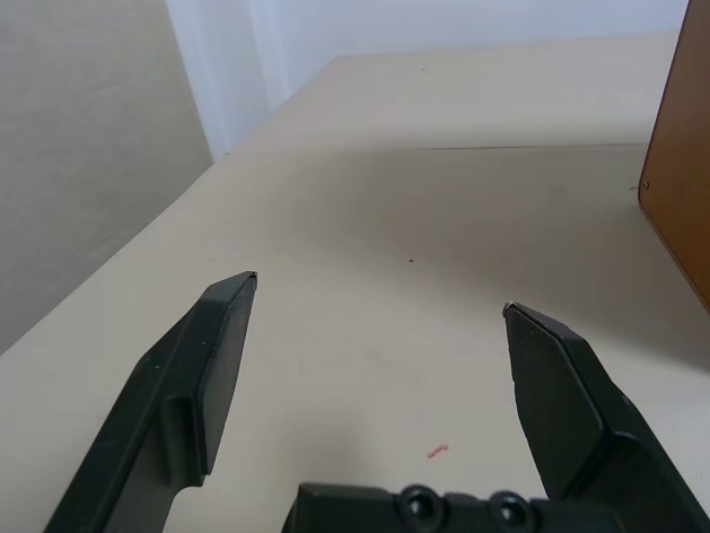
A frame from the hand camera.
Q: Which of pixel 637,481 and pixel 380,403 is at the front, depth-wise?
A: Pixel 637,481.
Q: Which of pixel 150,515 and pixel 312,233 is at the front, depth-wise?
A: Pixel 150,515.
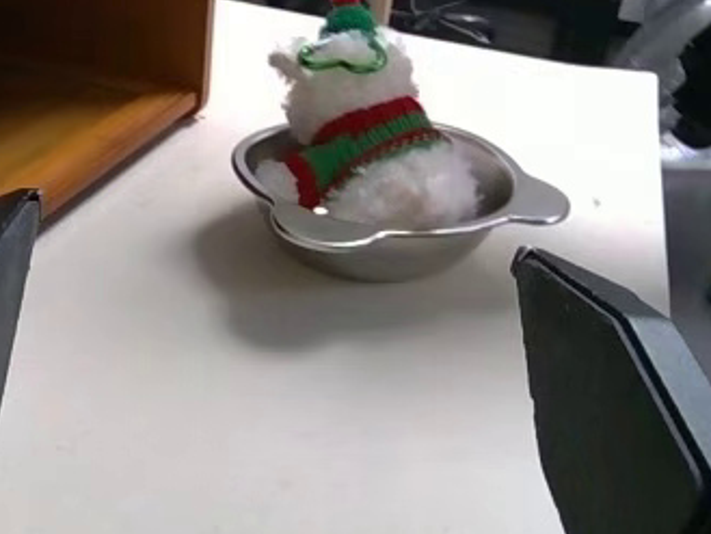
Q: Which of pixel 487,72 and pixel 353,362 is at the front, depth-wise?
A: Pixel 353,362.
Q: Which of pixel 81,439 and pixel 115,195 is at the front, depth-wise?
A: Pixel 81,439.
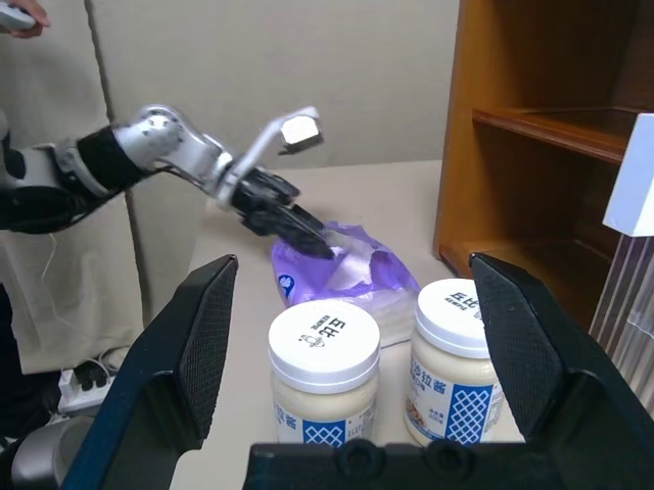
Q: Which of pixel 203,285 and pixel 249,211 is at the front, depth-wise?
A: Pixel 203,285.
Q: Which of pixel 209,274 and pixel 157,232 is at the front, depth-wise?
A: Pixel 209,274.
